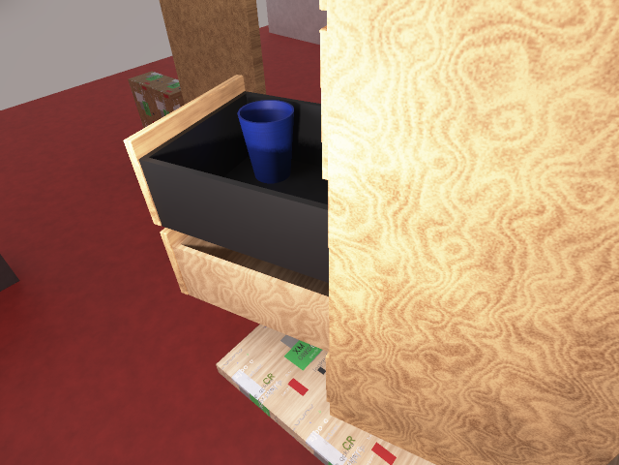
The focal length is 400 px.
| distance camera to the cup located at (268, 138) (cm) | 54.9 |
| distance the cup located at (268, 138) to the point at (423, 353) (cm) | 33.4 |
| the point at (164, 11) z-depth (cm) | 164.5 |
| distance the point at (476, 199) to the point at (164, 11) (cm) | 176.2 |
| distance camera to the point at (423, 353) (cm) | 42.9 |
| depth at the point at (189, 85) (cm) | 181.0 |
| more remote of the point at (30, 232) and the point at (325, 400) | point at (30, 232) |
